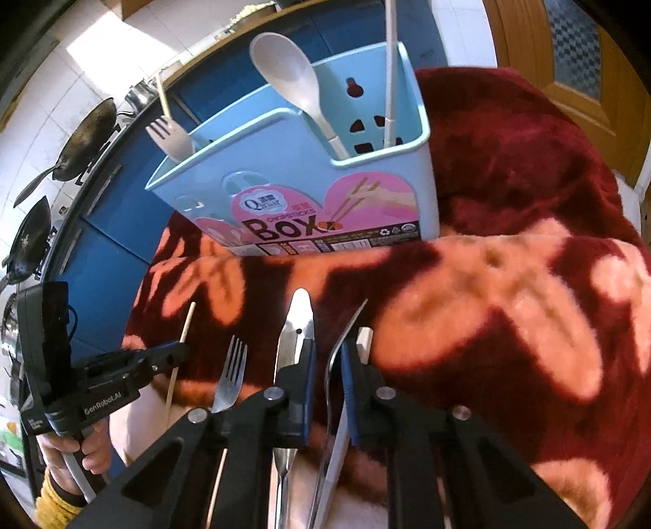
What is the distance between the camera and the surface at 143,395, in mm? about 202 mm
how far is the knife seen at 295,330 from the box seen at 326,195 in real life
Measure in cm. about 8.0 cm
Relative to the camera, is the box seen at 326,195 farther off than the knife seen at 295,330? no
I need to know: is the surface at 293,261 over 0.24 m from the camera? no
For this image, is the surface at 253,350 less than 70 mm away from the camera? no
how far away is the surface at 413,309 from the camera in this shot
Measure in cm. about 12.9 cm
